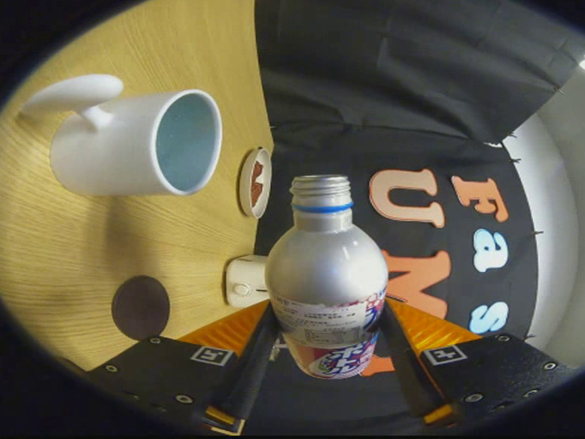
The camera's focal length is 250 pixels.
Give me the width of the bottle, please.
Width-wise, the bottle comes in at 59 millimeters.
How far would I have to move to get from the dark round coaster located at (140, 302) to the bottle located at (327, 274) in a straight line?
The distance from the dark round coaster located at (140, 302) to the bottle located at (327, 274) is 208 millimeters.
